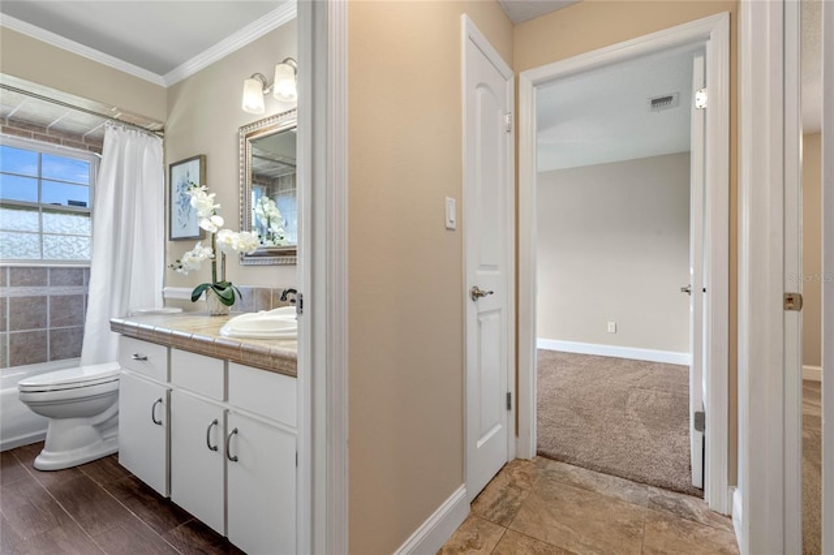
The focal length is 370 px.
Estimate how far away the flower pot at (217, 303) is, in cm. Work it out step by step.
Edges: (206, 291), (228, 314)
Physical size ≈ 17.3 cm
Apparent size = √((228 - 206)² + (314 - 291)²) = 32 px
Depth = focal length × physical size / apparent size = 370 × 17.3 / 32 = 200.0 cm
